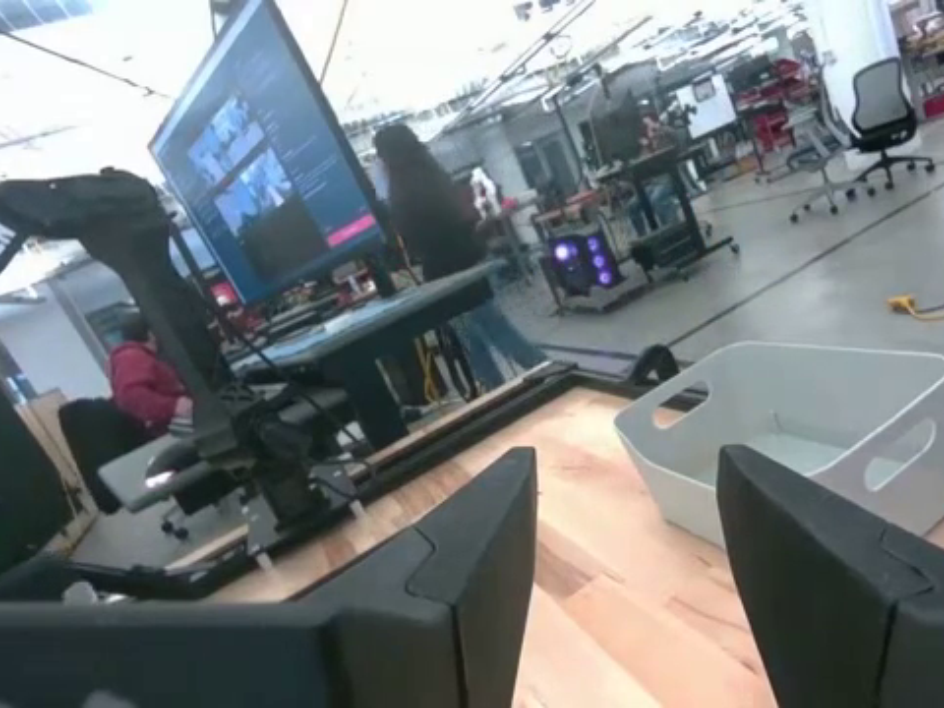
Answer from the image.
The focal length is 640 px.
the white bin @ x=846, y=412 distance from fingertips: 37.6 centimeters.
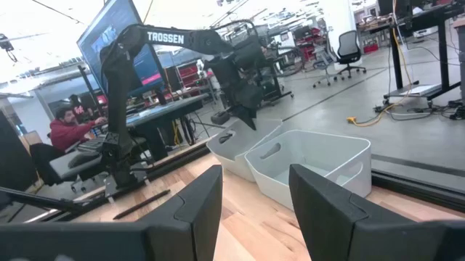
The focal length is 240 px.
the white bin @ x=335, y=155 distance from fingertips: 36.5 centimeters.
